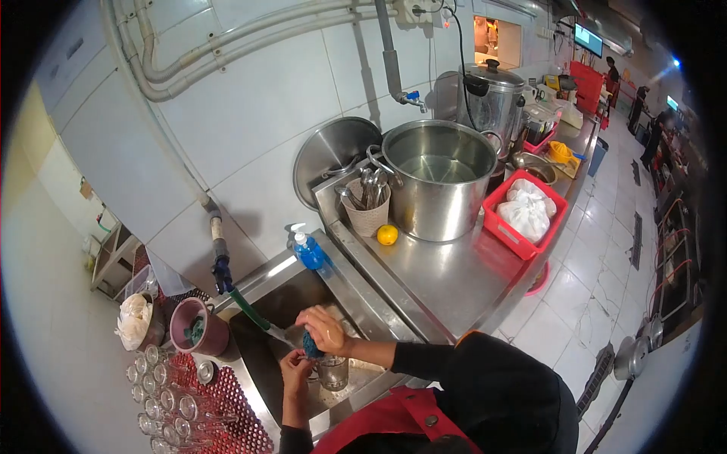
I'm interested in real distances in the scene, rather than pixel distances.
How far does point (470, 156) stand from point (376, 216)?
416 mm

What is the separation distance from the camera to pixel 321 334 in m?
0.411

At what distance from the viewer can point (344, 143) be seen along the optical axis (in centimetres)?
66.0

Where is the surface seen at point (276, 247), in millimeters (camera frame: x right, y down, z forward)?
(-269, 64, 734)

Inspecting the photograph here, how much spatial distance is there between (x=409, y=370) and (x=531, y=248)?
460 millimetres

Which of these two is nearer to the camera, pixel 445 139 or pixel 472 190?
pixel 472 190

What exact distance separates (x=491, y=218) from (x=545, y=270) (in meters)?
0.872

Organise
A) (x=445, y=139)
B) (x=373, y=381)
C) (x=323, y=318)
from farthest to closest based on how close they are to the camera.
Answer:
(x=445, y=139) > (x=373, y=381) > (x=323, y=318)

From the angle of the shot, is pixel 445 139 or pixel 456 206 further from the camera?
pixel 445 139

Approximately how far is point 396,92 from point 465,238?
1.560 feet

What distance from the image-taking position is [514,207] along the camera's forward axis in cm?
59.2

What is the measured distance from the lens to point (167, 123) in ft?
1.078

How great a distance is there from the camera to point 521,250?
1.842 ft

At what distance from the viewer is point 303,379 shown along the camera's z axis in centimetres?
38.9

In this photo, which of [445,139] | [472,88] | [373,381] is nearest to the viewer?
[373,381]

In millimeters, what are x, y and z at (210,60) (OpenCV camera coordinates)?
(-296, -336, 303)

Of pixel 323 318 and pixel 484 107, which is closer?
pixel 323 318

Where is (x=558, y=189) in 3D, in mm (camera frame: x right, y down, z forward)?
(911, -175, 761)

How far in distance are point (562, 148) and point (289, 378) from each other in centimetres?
138.1

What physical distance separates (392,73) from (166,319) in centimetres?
110.9

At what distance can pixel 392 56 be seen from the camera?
1.372ft

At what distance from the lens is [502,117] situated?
1.843 ft

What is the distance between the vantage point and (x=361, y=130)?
65.0 centimetres
